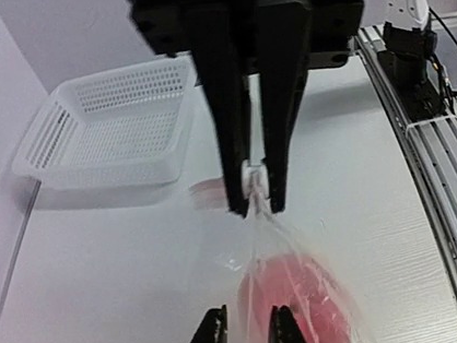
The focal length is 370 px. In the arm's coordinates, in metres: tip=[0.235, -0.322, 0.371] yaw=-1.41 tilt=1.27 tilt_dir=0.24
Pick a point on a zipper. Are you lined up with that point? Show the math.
Zipper: pixel (256, 177)
Going straight down, the gripper lands: below the image
Offset right in the image: about 0.001 m
Offset up in the image: about 0.060 m
Image right, in the arm's axes = (cos(yaw), sin(yaw)) = (cos(-1.41), sin(-1.41)) = (0.160, -0.987)
Image up, in the arm's axes = (-sin(yaw), cos(yaw)) = (0.987, 0.160)
Move = offset right * image right + offset up * image up = 0.001 * (0.160, -0.987) + 0.060 * (0.987, 0.160) = (0.059, 0.009) m
New position = tip + move = (0.235, -0.322) + (0.059, 0.009) = (0.294, -0.313) m
Length of the move = sqrt(0.059^2 + 0.009^2) = 0.060 m
Lined up (within 0.02 m)? 0.060 >= 0.02, so no
